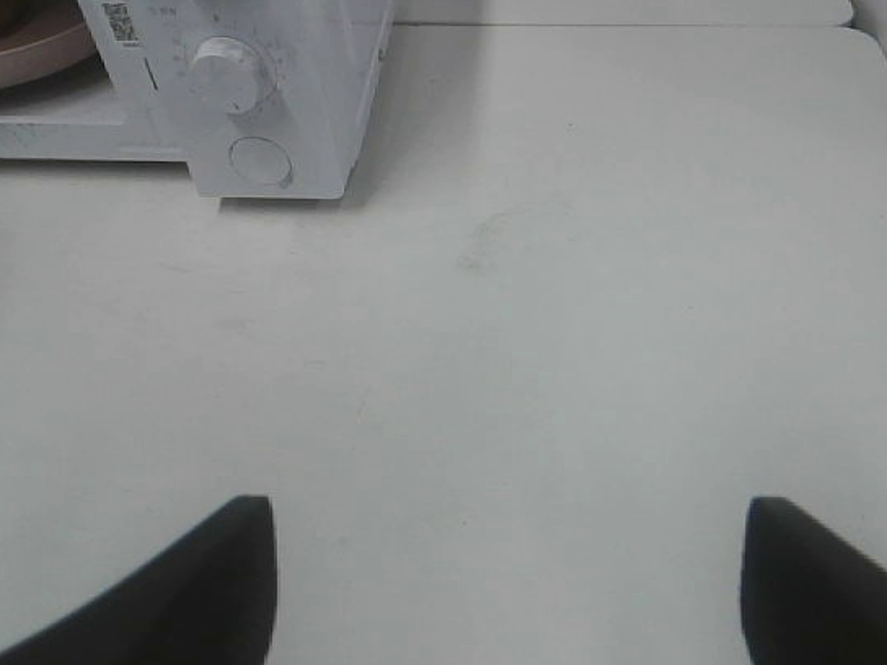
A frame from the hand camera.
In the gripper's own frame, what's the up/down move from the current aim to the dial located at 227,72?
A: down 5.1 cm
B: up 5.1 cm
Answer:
B
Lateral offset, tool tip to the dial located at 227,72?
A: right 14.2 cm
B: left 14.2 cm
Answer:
B
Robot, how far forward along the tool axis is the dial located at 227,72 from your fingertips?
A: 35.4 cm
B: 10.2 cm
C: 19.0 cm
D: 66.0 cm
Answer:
A
